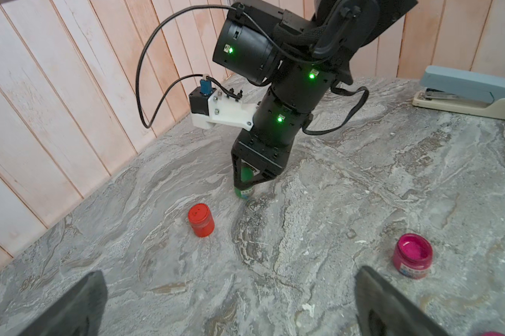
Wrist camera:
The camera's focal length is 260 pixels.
Q: Would lining up on the pink jar at (411, 254) mean heading right? Yes or no?
A: yes
